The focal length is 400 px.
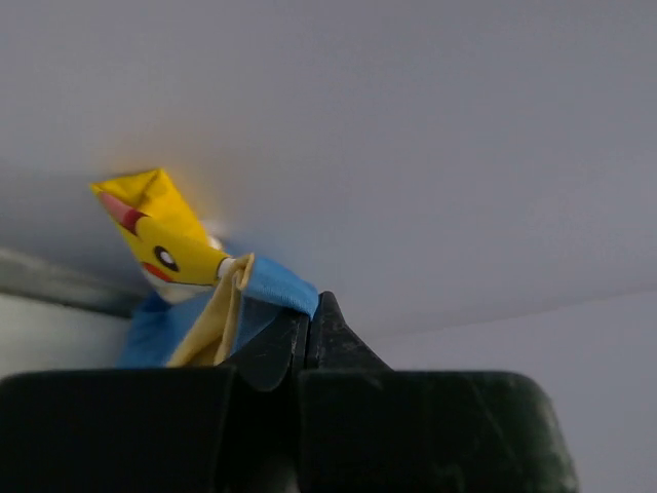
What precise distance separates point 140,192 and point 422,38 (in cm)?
17.6

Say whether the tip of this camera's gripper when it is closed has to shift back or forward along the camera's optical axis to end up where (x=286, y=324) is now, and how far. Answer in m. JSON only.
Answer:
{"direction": "back", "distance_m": 0.042}

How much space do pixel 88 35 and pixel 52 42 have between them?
15 millimetres

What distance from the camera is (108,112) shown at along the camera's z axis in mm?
184

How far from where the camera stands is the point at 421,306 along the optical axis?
53.7 centimetres

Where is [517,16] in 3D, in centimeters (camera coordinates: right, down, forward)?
(7.2, -9.0, 15.2)

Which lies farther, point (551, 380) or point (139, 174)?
point (551, 380)

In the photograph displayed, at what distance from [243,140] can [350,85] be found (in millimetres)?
64

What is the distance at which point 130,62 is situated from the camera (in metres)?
0.161

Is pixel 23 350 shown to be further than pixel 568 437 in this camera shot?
No

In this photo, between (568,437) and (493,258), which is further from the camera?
(568,437)

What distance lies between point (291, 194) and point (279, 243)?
7.7 cm

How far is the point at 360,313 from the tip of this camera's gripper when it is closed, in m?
0.409

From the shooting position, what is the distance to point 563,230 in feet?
1.110

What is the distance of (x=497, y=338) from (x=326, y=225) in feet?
1.566

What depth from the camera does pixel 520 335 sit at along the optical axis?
0.642 m

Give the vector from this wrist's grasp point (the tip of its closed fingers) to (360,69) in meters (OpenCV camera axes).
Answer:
(0.018, -0.095, 0.022)

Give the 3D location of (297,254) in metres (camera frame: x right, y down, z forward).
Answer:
(-0.030, 0.002, 0.348)

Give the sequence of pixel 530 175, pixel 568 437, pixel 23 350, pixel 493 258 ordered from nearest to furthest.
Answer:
pixel 530 175
pixel 23 350
pixel 493 258
pixel 568 437

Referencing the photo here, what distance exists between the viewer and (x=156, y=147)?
0.686 feet

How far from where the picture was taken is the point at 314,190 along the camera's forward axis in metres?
0.257

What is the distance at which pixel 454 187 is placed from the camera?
0.865 feet

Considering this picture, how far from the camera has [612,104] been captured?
0.660 feet

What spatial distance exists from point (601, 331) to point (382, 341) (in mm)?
343

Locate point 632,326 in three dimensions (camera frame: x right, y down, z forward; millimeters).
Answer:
(438, 107, 577)

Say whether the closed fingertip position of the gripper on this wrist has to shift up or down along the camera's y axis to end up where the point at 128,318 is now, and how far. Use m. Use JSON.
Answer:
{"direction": "down", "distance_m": 0.048}

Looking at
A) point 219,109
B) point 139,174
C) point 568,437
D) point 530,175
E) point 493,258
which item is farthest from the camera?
point 568,437
